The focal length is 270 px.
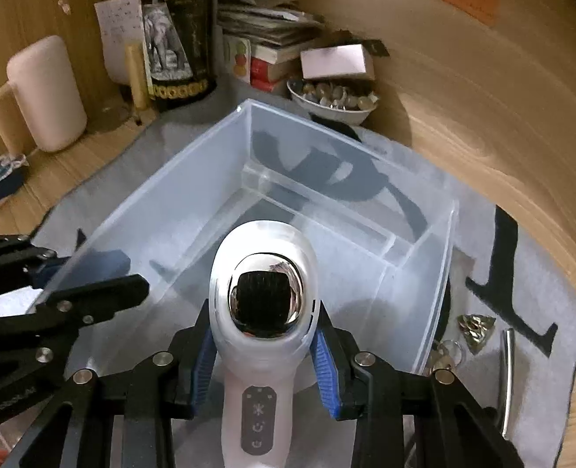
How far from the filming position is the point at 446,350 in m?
0.17

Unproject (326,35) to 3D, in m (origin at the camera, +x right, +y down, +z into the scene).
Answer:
(0.045, -0.205, 0.225)

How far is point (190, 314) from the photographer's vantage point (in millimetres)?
163

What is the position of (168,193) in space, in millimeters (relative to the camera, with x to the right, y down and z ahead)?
(-68, -24, 145)

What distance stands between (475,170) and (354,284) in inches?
10.28

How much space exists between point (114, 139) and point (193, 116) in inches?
4.43

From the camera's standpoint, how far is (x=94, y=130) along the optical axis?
11.00 inches

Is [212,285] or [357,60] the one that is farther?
[357,60]

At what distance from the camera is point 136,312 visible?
0.505ft

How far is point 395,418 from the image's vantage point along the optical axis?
0.172 ft

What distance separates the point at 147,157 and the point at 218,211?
0.351ft

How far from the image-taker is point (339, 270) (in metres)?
0.20

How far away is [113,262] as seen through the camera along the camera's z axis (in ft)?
0.40

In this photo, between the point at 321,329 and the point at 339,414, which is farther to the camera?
the point at 321,329

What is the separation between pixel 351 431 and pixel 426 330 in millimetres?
88

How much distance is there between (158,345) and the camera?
0.15 metres

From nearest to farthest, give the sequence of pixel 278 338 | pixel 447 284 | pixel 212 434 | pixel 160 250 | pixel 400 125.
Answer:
pixel 278 338
pixel 212 434
pixel 160 250
pixel 447 284
pixel 400 125
